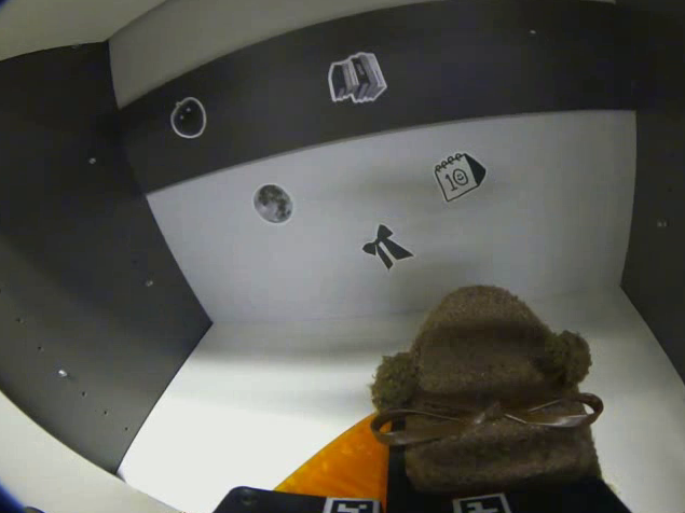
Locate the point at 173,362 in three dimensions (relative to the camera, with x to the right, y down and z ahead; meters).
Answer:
(-0.210, 0.142, 0.366)

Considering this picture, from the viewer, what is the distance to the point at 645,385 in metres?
0.18

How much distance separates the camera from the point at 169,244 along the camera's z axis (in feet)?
1.27

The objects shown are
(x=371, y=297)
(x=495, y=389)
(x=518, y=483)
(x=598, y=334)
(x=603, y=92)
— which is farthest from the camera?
(x=371, y=297)

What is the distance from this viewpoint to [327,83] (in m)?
0.26

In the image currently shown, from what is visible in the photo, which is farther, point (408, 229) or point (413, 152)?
point (408, 229)

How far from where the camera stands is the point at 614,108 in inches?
8.02

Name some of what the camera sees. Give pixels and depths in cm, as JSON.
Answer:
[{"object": "grey back wall", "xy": [385, 211], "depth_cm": 31.3}, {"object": "white shelf", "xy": [256, 404], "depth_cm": 30.0}]

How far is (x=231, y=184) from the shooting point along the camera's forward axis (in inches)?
13.03

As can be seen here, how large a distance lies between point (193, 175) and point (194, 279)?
152 millimetres

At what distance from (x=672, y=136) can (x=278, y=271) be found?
395mm

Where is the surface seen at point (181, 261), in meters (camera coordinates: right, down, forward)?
(-0.202, 0.007, 0.399)

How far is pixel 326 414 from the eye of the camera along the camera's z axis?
0.891 feet

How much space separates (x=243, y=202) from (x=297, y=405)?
0.23 m

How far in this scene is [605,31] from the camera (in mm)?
167

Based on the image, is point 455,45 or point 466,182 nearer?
point 455,45

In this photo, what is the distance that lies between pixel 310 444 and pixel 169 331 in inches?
9.10

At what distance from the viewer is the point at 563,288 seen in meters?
0.31
